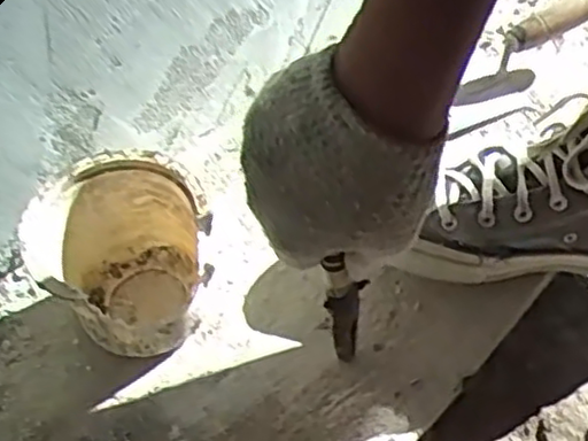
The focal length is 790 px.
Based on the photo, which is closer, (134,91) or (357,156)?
(357,156)

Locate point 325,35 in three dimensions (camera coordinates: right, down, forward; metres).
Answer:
(0.028, -0.166, 0.704)

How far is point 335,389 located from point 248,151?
0.21 meters

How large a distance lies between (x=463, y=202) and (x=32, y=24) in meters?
0.29

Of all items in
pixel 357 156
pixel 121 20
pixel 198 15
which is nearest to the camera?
pixel 357 156

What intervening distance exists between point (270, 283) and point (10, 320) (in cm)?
18.4

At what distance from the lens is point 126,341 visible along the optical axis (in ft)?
1.68

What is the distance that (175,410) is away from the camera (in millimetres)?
515

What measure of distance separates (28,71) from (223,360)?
8.79 inches

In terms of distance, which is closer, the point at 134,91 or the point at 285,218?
the point at 285,218

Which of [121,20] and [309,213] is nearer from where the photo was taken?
[309,213]

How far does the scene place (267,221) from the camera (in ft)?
1.23

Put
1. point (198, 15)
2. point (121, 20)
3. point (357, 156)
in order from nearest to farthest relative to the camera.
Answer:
point (357, 156)
point (121, 20)
point (198, 15)

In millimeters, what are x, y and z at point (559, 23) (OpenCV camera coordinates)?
(228, -169, 668)

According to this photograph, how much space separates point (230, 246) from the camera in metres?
0.59

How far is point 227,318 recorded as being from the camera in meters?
0.55

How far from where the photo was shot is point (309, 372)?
1.738 feet

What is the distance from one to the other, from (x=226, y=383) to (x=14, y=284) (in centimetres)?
17.1

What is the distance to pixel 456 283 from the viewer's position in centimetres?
55.5

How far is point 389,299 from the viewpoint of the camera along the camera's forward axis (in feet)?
1.84

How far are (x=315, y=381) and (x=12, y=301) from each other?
8.78 inches

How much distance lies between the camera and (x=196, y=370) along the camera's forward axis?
53.3cm

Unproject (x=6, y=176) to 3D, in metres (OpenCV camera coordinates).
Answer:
(-0.183, -0.028, 0.507)
